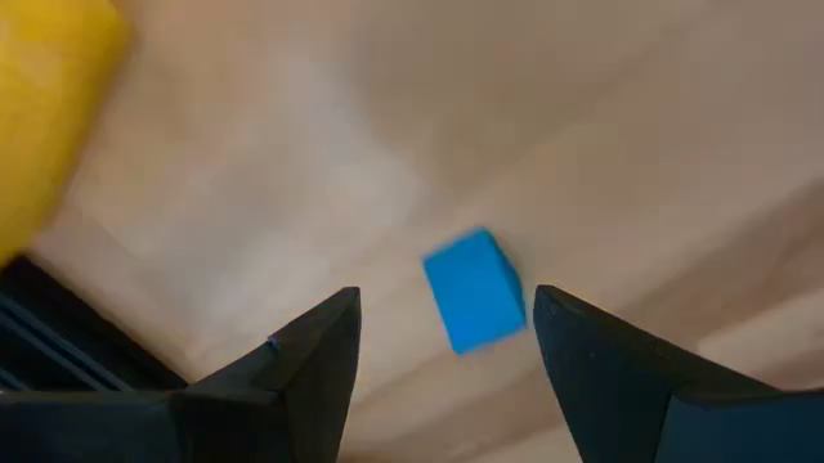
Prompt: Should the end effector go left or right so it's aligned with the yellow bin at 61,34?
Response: For the yellow bin at 61,34, it's left.

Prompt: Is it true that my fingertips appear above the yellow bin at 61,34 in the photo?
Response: No.

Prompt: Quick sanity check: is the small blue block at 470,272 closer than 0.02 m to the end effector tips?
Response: No.

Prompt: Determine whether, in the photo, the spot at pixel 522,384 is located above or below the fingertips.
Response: In the photo, the spot at pixel 522,384 is below the fingertips.

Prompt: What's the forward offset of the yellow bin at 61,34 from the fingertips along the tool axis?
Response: 0.040 m.

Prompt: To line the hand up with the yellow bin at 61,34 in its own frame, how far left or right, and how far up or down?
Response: Move the gripper 0.117 m left and 0.070 m up.

